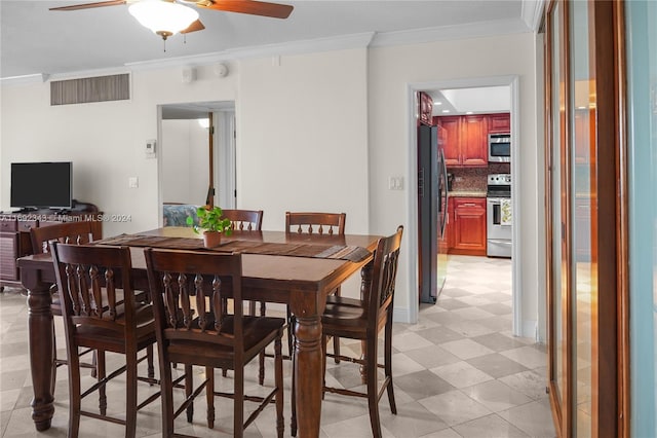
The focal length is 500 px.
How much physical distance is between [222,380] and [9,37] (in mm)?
3311

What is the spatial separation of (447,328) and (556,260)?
1749 mm

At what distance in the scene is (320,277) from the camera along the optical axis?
192cm

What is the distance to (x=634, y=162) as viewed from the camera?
102 cm

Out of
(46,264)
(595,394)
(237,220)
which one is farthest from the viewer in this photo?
(237,220)

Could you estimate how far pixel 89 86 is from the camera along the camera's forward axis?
5203 mm

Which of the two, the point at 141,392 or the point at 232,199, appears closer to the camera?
the point at 141,392

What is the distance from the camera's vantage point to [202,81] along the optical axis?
4.72 m

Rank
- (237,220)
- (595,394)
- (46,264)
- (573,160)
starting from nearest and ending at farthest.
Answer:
(595,394) < (573,160) < (46,264) < (237,220)

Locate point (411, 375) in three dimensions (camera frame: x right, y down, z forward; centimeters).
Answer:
(49, 94, 297)

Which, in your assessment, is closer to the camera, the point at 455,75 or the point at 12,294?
the point at 455,75

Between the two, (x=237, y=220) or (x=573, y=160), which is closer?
(x=573, y=160)

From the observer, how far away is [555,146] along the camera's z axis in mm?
2242

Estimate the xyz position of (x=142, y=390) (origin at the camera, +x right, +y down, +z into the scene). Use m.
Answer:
(-1.06, 0.97, 2.81)

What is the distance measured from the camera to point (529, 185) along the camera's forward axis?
12.2ft

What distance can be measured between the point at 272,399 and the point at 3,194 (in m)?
4.94

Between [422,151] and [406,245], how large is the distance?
0.95 m

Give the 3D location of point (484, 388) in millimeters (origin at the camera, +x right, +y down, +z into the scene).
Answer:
(874, 949, 2789)

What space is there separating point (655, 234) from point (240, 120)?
3935mm

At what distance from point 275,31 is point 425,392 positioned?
2.88m

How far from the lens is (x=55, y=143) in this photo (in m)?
5.42

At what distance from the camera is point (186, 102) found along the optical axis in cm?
479

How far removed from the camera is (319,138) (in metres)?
4.25
